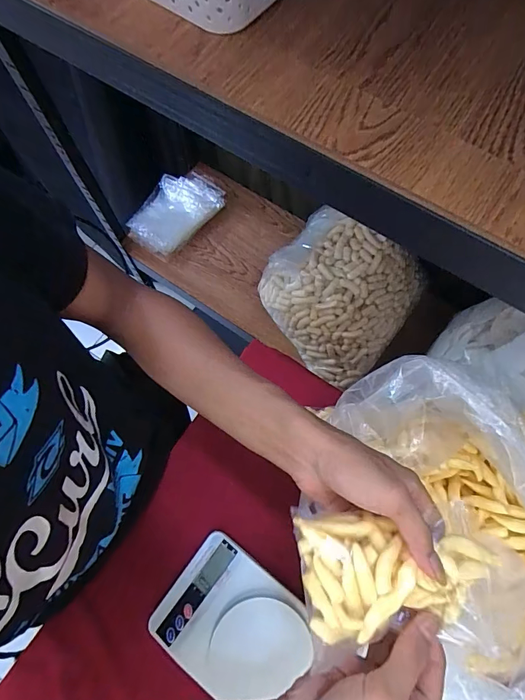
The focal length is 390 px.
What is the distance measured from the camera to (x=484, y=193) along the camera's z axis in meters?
0.29

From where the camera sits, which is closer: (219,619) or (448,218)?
(448,218)

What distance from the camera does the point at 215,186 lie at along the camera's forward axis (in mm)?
885

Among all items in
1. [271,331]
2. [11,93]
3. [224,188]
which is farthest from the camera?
[224,188]

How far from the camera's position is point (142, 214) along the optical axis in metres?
0.84

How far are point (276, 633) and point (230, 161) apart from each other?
0.87 metres

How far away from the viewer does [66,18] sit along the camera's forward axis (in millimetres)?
359

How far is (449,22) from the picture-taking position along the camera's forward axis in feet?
1.23

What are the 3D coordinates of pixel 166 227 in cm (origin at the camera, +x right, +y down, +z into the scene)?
(-20.1, -25.8, 82.5)

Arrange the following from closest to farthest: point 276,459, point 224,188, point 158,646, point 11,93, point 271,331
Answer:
point 276,459 < point 158,646 < point 11,93 < point 271,331 < point 224,188

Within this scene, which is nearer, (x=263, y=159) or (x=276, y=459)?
(x=276, y=459)

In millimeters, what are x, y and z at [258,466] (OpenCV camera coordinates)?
(-6, 155, 521)

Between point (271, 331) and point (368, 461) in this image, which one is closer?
point (368, 461)

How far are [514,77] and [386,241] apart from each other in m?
0.28

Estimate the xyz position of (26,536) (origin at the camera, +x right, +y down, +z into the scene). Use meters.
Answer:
(-0.155, 0.123, 0.258)

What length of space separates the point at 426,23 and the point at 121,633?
0.71 metres

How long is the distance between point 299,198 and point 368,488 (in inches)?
29.32

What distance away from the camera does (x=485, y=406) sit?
1.051 feet

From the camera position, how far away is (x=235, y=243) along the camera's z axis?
0.87m

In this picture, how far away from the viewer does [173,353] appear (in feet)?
1.14

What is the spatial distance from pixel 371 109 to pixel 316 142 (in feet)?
0.20

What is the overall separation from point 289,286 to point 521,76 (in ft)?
1.21

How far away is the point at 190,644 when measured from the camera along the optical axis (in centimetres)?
43.4
